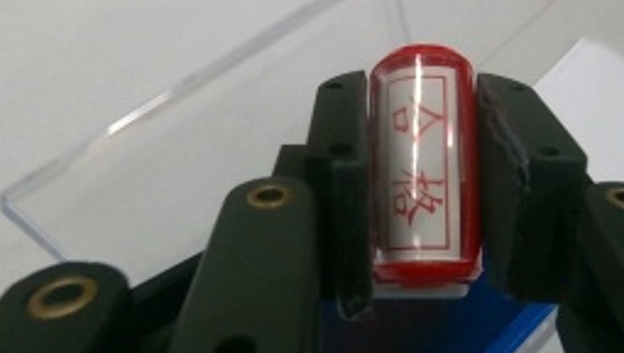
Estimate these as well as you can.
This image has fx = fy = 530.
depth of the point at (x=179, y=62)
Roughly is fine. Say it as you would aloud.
Twenty-nine centimetres.
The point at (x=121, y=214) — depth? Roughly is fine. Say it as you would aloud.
Twenty-five centimetres.
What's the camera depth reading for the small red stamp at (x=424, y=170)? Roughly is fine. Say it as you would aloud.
Ten centimetres.
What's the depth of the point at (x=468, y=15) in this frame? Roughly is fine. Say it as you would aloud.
Twenty-eight centimetres.
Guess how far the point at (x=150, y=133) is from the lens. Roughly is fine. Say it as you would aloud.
Twenty-seven centimetres.
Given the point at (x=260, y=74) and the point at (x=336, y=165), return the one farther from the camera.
The point at (x=260, y=74).
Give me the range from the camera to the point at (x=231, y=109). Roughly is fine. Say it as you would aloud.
Twenty-seven centimetres.
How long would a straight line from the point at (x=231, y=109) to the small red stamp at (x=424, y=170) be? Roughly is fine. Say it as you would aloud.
Eighteen centimetres.
